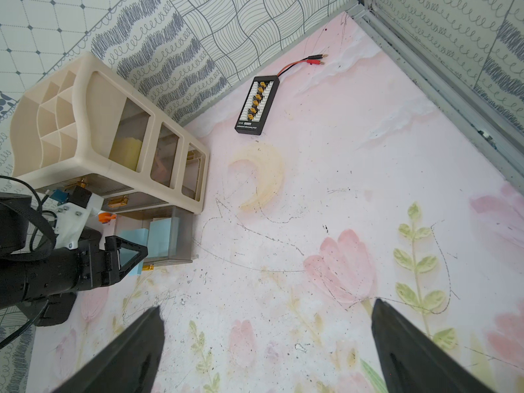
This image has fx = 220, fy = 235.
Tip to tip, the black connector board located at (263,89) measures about 147 mm.
